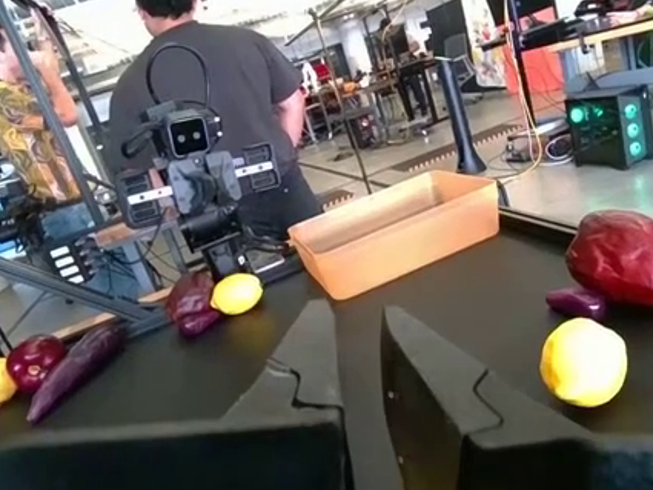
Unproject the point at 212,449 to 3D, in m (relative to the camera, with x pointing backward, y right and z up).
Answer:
(-0.049, -0.011, -0.020)

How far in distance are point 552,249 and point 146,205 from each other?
1.500 feet

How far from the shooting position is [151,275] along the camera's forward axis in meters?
2.485

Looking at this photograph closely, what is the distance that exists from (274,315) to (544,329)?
337 mm

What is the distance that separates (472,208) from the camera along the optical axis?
631 millimetres

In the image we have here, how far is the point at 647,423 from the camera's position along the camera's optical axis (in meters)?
0.296

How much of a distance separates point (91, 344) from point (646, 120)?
3604 mm

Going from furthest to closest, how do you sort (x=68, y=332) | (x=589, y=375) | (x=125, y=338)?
(x=68, y=332), (x=125, y=338), (x=589, y=375)

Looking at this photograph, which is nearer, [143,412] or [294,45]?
[143,412]

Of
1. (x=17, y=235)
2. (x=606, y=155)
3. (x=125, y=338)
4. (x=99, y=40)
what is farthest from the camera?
(x=99, y=40)

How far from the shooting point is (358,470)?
337 millimetres

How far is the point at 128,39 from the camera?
4.592 m

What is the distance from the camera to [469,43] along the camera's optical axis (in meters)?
4.617

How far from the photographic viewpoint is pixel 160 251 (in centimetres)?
267.1

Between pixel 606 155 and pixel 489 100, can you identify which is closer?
pixel 606 155

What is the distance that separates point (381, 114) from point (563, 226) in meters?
4.877

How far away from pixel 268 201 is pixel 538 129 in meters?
3.684

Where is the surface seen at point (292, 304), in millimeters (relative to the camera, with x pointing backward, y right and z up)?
(-658, -45, -79)

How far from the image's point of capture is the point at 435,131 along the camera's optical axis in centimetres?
531.9

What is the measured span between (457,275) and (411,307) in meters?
0.077

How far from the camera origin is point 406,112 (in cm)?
522.3

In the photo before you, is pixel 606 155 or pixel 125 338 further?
pixel 606 155

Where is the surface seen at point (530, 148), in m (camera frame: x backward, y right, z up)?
(-4.128, 1.698, 0.805)
